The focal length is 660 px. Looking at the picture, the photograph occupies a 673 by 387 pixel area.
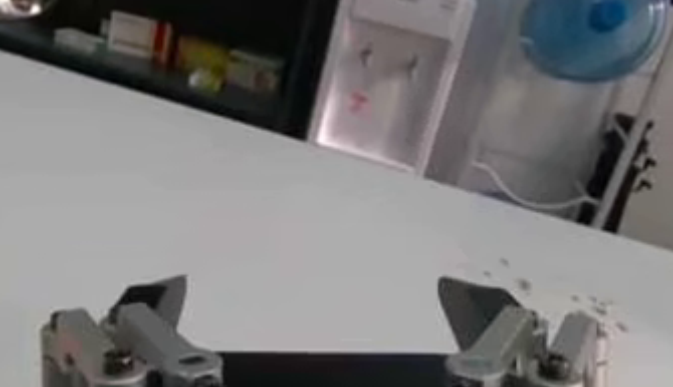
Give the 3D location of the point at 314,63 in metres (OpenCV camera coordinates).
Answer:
(-0.067, -0.384, 1.907)

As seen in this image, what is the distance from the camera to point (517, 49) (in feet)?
6.085

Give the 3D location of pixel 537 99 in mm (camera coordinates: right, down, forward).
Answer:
(567, -272, 1907)

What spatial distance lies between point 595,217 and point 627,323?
1.239m

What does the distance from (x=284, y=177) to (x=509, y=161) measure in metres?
1.529

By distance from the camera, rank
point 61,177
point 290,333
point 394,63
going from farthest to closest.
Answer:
1. point 394,63
2. point 61,177
3. point 290,333

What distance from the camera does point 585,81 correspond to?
1.481 metres

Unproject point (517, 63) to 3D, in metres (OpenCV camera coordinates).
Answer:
(0.506, -0.371, 1.877)

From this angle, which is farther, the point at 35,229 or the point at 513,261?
the point at 513,261

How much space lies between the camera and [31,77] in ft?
2.043

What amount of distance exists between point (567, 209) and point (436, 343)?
1590 millimetres

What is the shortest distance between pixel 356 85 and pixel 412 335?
1.227 m

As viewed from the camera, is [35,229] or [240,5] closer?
[35,229]

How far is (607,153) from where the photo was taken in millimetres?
1844

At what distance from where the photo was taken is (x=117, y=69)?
177.2 centimetres

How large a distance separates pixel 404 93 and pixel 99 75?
2.815ft

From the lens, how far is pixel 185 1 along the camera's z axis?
1.911 metres

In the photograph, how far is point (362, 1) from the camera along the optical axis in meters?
1.469

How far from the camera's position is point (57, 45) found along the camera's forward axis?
177.9 centimetres

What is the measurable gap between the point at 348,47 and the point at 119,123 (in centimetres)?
102.0

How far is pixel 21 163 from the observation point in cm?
47.1

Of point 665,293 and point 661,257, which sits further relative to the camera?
point 661,257

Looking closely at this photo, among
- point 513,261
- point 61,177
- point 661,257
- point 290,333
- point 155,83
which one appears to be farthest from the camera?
point 155,83
